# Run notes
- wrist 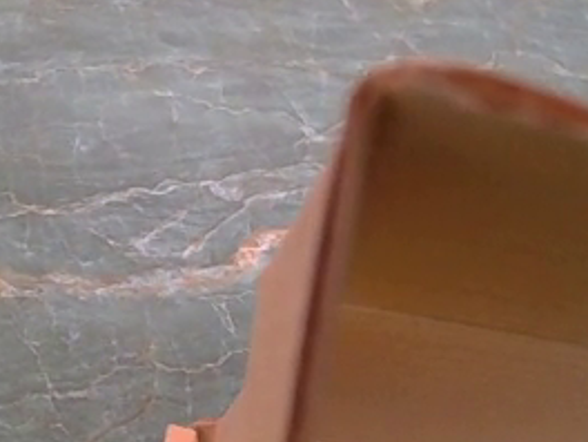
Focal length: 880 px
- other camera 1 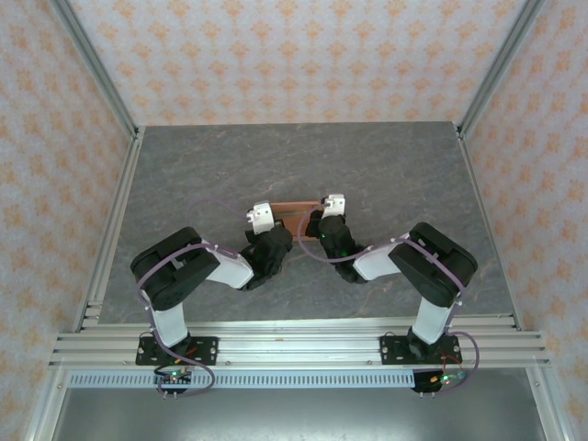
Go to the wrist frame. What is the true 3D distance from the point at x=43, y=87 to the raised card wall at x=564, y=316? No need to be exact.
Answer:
Around 236mm.
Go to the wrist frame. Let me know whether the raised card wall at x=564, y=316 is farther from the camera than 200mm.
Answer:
no
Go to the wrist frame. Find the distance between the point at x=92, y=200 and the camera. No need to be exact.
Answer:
258mm from the camera.
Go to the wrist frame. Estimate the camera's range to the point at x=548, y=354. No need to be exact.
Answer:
Its depth is about 108mm.
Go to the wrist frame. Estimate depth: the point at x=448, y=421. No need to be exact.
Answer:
The depth is 122mm.
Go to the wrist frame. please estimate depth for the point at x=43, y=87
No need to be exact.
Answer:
Roughly 296mm from the viewpoint.
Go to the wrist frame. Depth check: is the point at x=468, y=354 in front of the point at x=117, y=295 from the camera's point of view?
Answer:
yes
